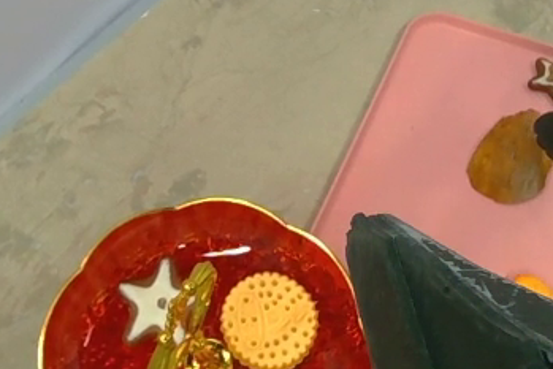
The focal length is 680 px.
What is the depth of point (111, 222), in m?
0.63
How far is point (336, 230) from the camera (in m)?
0.59
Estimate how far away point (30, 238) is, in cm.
63.3
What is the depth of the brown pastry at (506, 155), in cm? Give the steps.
Actual span ≈ 7.1 cm
Opposite edges: (497, 123), (519, 201)
Apparent span = √((519 − 497)² + (201 − 123)²) = 81 px
Distance = focal length × actual span / apparent span = 680 × 7.1 / 81 = 59.6 cm
